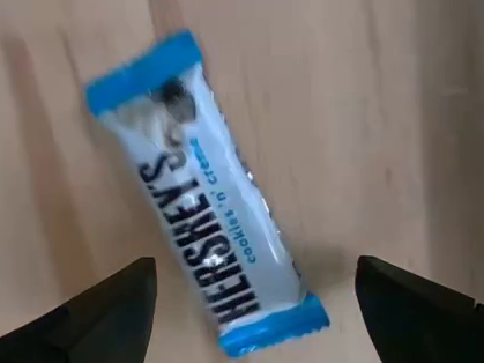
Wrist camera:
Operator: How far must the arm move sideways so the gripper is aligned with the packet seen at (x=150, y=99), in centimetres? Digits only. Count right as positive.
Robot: -3.1
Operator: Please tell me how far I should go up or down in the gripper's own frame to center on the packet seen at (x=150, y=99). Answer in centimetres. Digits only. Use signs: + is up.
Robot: 4.7
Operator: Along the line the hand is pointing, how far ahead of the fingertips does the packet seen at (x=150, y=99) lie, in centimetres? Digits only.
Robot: 0.9
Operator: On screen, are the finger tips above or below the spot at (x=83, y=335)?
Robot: above
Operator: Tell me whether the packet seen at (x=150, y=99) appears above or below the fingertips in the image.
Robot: above
